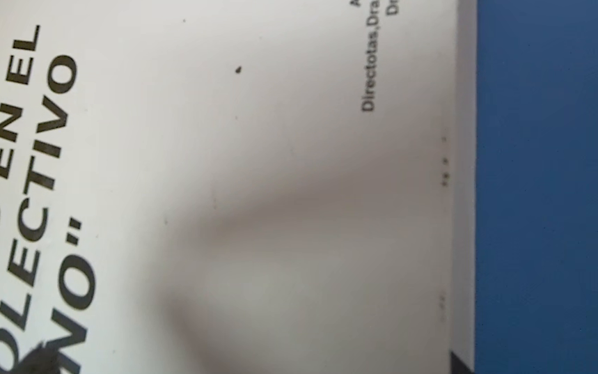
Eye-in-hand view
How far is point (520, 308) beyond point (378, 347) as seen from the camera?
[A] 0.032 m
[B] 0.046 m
[A] 0.032 m
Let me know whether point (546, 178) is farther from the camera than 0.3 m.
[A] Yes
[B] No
[B] No
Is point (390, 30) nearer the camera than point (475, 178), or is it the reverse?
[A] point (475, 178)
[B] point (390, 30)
[B] point (390, 30)
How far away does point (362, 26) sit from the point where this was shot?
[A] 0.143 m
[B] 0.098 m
[B] 0.098 m
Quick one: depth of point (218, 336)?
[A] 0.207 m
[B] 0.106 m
[B] 0.106 m
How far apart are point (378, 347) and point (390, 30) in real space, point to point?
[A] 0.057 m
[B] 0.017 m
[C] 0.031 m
[A] 0.057 m
